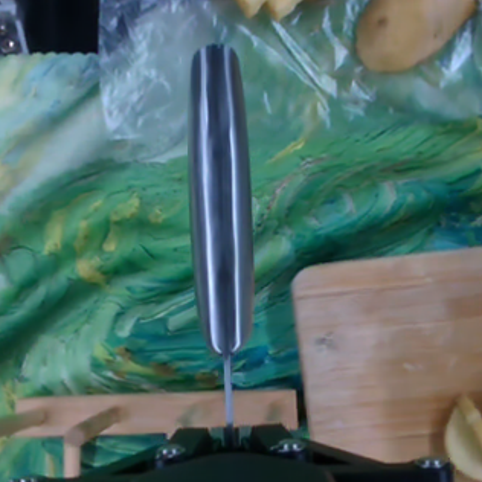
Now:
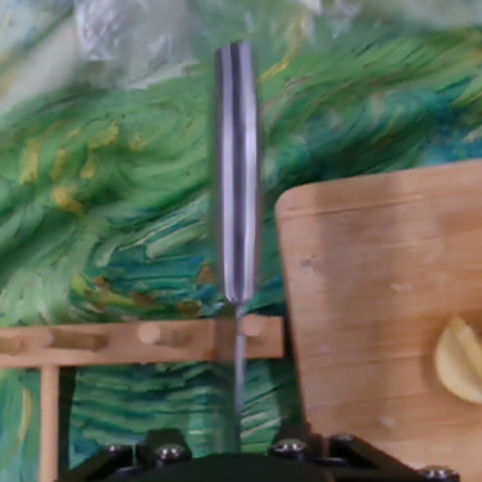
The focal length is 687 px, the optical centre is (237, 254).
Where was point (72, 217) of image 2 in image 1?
[94, 287]
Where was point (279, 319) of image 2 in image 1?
[294, 394]
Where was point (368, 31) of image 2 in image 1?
[382, 116]
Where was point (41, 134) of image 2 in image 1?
[66, 207]
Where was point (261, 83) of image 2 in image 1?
[276, 161]
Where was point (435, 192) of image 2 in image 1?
[445, 277]
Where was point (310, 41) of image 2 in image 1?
[326, 124]
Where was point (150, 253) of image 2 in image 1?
[170, 326]
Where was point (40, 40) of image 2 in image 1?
[66, 114]
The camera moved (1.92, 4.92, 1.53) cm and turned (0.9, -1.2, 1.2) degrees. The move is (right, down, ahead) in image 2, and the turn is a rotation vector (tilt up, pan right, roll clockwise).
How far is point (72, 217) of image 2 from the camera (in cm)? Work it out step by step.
Match in image 1: (94, 287)
Lens distortion: small
With the camera's turn undone = (94, 287) rotated by (-0.9, 1.2, -1.2) degrees = (110, 300)
Disparity in y = 300 - 217 = 83 px
Pixels from centre = 300 - 254 = 46 px
Depth = (focal length * move down - pixels from centre * move ahead) / disparity = (687 * 4.92 - 46 * 1.53) / 83 = (3380.04 - 70.38) / 83 = 3309.66 / 83 = 39.9 cm
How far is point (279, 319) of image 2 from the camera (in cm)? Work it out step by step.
Match in image 1: (294, 394)
Lens distortion: small
With the camera's turn undone = (294, 394) rotated by (-0.9, 1.2, -1.2) degrees = (312, 404)
Disparity in y = 404 - 319 = 85 px
Pixels from centre = 404 - 254 = 150 px
Depth = (focal length * move down - pixels from centre * move ahead) / disparity = (687 * 4.92 - 150 * 1.53) / 85 = (3380.04 - 229.5) / 85 = 3150.54 / 85 = 37.1 cm
